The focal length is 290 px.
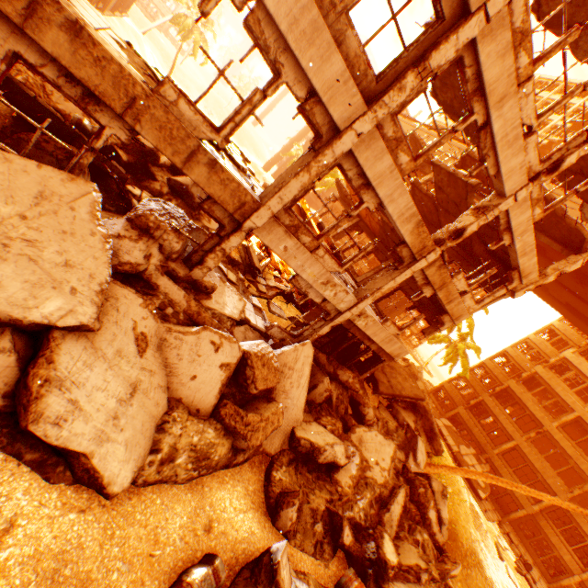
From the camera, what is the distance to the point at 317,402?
10.2 metres

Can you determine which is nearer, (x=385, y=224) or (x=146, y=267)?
(x=146, y=267)

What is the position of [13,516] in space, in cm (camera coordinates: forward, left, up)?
(350, 334, -265)

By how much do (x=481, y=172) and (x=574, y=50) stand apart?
830 centimetres

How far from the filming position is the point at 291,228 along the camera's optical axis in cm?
772

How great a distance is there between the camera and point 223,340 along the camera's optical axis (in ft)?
23.5

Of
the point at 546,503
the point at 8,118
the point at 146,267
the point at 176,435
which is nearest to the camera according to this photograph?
the point at 176,435

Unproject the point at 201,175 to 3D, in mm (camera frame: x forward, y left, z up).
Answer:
(6184, 1942, 2502)

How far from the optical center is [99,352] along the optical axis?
491 centimetres

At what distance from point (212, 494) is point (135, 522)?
1.79 meters

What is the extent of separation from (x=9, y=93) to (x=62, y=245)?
404 centimetres

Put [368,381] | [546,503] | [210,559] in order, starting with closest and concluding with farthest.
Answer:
[210,559]
[368,381]
[546,503]

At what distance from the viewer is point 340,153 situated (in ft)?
21.5

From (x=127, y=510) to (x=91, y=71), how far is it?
7.06 meters

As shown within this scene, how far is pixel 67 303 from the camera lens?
443cm

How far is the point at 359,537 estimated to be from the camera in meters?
7.67

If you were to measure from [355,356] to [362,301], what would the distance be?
373cm

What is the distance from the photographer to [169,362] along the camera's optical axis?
634cm

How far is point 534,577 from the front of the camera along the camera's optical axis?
24.2 m

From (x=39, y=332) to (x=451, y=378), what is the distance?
1784 inches

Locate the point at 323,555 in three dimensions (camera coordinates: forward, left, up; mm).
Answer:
(6926, -703, -6157)

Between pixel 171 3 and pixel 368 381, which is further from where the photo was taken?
pixel 171 3

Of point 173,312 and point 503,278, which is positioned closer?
point 173,312
